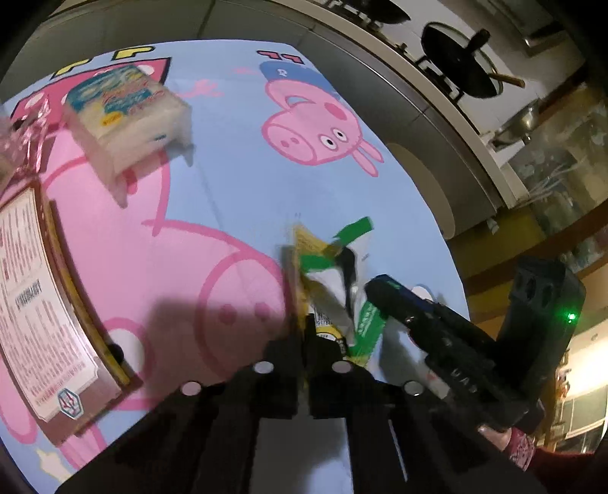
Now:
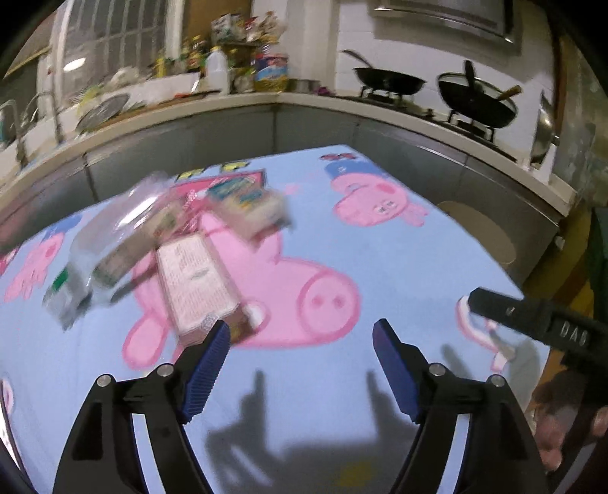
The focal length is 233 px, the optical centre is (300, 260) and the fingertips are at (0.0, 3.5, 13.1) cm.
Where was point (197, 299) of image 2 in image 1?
[39, 352]
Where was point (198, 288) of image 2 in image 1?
[35, 328]
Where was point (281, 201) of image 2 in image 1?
[178, 110]
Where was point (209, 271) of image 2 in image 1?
[43, 285]
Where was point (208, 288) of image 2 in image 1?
[46, 326]
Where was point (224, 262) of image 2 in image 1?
[69, 237]
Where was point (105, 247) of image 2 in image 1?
out of view
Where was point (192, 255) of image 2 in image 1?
[17, 245]
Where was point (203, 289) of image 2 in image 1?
[40, 329]
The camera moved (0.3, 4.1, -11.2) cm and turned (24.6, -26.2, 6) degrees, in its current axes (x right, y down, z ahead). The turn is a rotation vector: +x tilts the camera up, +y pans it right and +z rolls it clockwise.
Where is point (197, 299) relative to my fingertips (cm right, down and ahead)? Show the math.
Match in image 1: (39, 352)
Lens distortion: too large to triangulate
Depth: about 17.3 cm
Right of the camera: about -8.3 cm
Down from the camera: about 3.1 cm
Offset = (right, down, depth) - fingertips = (-8.3, 3.1, 17.3) - (0.0, 3.5, 13.1) = (-8.3, -0.4, 4.2) cm
Would the fingertips close on that exact spot? no
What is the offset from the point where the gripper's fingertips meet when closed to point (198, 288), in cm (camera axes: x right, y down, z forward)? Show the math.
Match in image 1: (35, 328)
Lens distortion: too large to triangulate
Depth: about 18.0 cm
Right of the camera: about -8.5 cm
Down from the camera: about 2.4 cm
Offset = (right, down, depth) - fingertips = (-8.5, 2.4, 18.0) - (0.0, 3.5, 13.1) = (-8.5, -1.1, 4.9) cm
Would the fingertips close on that exact spot? no
